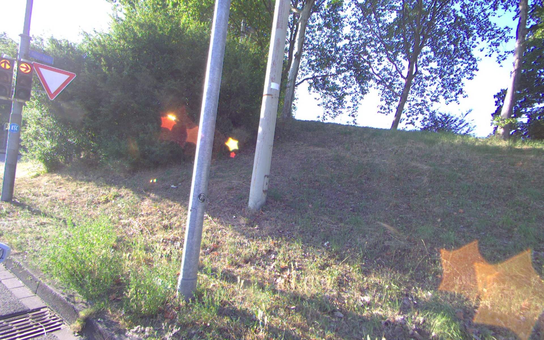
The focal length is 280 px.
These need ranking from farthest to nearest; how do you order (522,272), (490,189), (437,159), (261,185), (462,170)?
(437,159) > (462,170) > (490,189) > (261,185) > (522,272)

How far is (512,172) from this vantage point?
7377 millimetres

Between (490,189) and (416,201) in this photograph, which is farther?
(490,189)

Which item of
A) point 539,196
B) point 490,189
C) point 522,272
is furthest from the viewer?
point 490,189

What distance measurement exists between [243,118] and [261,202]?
5486 millimetres

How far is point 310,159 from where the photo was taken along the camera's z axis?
8976 mm

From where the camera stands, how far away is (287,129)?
1259 centimetres

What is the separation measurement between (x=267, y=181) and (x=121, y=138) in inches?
249

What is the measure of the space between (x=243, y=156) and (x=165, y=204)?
12.8 feet

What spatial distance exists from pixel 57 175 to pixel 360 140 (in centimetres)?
1066

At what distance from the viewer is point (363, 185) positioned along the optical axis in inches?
275

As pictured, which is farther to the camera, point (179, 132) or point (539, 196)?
point (179, 132)

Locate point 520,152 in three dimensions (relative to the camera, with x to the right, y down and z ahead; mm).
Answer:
(7436, -743, 8409)

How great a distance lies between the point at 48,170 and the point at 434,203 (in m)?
12.3

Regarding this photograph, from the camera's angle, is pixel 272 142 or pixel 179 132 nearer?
pixel 272 142

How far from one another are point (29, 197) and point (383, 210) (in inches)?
329

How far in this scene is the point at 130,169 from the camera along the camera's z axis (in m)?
8.64

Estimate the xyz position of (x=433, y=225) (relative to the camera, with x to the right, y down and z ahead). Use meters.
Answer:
(2.86, 0.82, 5.01)

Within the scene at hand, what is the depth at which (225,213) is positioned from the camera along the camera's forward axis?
5624mm

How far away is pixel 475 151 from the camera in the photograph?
29.0 feet

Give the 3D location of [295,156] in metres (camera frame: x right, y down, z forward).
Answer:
(0.74, -0.69, 9.39)

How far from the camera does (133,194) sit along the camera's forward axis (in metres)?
7.04

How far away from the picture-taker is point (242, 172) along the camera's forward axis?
7.90 m
